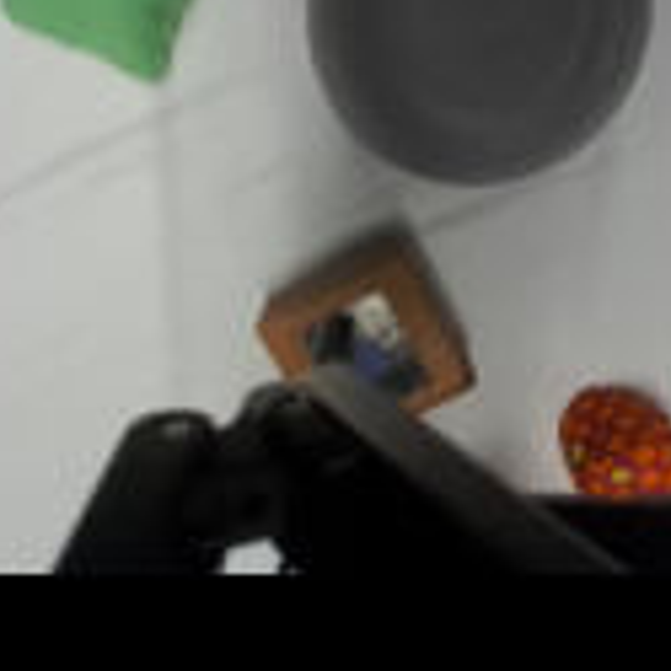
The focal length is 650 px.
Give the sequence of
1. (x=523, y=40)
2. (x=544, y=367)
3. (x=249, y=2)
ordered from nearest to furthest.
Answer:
(x=523, y=40) < (x=249, y=2) < (x=544, y=367)

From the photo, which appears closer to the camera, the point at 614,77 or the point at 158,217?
the point at 614,77

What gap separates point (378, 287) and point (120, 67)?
17.3 centimetres

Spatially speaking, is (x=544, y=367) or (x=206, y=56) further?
(x=544, y=367)

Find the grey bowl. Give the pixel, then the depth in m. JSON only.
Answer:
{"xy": [480, 34], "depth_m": 0.260}

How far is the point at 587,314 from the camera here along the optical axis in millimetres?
373

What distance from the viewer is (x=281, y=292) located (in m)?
0.38

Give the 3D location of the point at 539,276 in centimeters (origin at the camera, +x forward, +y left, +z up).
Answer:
(36.7, -11.8, 3.4)

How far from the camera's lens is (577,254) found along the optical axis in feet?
1.18

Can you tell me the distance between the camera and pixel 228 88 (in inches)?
13.37

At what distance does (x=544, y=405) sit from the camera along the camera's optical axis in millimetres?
398

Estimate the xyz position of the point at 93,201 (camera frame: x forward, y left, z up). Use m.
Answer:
(0.369, 0.134, 0.076)

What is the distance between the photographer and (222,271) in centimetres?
38.0

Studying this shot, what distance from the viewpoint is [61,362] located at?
1.345 feet

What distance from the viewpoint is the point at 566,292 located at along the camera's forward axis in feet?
1.21

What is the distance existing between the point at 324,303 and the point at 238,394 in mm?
96

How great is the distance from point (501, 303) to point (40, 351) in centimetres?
27.4

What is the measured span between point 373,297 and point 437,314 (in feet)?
0.12
